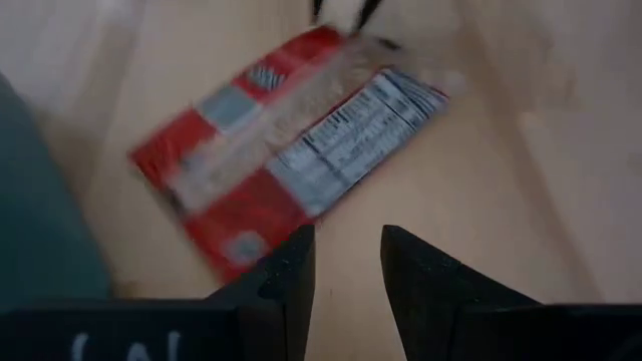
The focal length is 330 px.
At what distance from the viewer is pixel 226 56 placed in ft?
0.776

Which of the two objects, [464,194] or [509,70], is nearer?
[464,194]

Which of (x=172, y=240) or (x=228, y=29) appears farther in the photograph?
(x=228, y=29)

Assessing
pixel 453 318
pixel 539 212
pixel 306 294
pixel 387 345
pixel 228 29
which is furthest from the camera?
pixel 228 29

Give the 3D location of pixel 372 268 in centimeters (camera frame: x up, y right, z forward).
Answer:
(-4.0, 2.3, 15.2)

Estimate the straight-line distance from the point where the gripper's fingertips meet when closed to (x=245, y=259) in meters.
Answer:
0.068

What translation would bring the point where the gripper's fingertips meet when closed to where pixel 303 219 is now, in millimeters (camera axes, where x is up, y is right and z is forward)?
(1, -20, 54)

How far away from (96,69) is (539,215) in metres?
0.304

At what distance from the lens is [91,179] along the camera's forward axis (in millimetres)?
187

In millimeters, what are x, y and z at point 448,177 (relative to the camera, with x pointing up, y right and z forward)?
(3, 67, 174)

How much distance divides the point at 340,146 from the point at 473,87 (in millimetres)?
98

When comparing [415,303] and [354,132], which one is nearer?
[415,303]

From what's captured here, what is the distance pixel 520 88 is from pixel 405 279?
179mm

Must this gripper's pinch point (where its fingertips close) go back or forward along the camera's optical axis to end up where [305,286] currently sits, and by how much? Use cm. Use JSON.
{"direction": "back", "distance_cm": 2.8}

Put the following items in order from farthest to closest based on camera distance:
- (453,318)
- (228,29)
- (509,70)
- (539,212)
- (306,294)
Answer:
(228,29)
(509,70)
(539,212)
(306,294)
(453,318)

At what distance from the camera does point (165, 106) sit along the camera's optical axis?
0.703 feet

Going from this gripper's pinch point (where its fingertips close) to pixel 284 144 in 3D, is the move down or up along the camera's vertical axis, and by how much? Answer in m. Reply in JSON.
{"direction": "up", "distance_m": 0.041}

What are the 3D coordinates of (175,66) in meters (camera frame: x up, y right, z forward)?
(0.085, -0.108, 0.234)

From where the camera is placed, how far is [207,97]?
0.677ft

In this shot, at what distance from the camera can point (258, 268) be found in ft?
0.239

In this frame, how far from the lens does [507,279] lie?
0.146 m

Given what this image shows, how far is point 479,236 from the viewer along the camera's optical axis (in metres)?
0.157

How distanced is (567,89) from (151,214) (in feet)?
0.841

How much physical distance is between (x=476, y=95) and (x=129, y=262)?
0.218m

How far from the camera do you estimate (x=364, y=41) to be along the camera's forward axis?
0.226 m

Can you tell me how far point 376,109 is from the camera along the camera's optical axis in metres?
0.193

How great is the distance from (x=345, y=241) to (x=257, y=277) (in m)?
0.095
